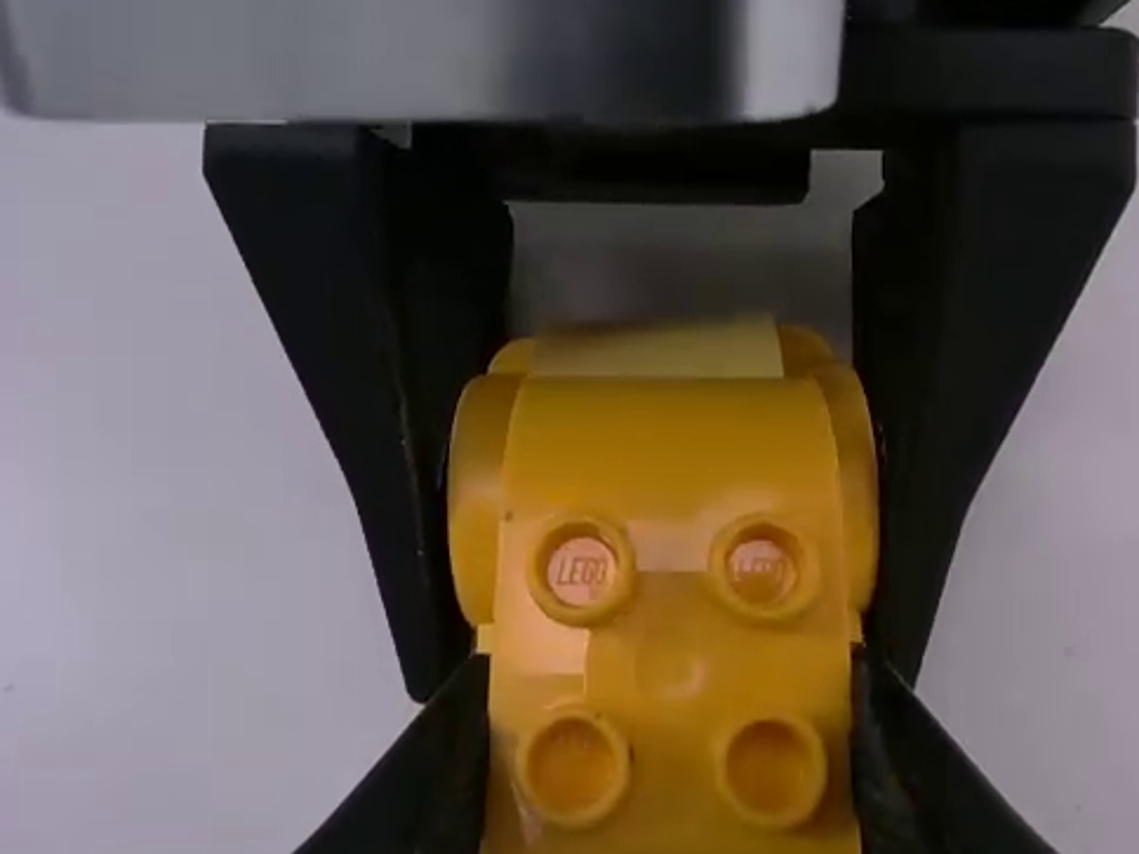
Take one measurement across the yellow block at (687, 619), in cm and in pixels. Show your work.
Real size ≈ 4.2 cm
Edge pixels: (467, 619), (860, 619)
Apparent size = 860 - 467 = 393 px
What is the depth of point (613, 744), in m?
0.079
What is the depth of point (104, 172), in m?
0.175
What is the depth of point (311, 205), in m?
0.093
